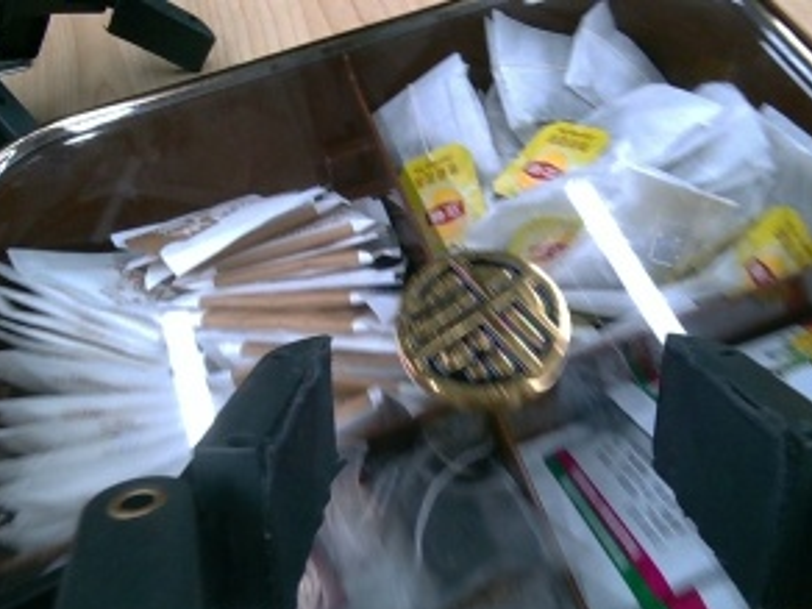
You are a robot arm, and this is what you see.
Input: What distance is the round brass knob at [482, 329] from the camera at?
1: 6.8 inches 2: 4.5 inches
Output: 2: 4.5 inches
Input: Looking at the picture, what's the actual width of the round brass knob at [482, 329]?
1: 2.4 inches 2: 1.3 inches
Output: 2: 1.3 inches
